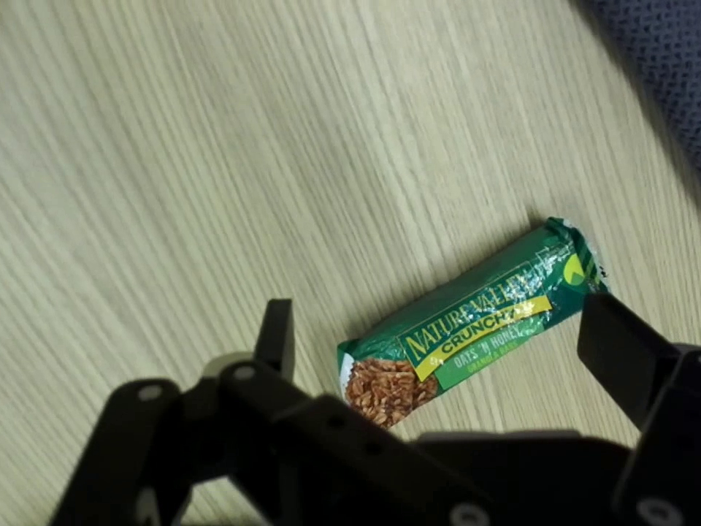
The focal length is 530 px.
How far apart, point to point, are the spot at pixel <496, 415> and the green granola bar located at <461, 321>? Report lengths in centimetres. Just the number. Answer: 8
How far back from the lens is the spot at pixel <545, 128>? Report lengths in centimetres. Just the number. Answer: 24
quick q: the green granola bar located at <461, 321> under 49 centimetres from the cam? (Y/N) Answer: Y
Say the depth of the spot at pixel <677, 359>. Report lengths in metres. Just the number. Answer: 0.12
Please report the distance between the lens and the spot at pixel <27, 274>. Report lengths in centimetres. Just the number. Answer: 21
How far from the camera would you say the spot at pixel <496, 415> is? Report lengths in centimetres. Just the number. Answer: 28
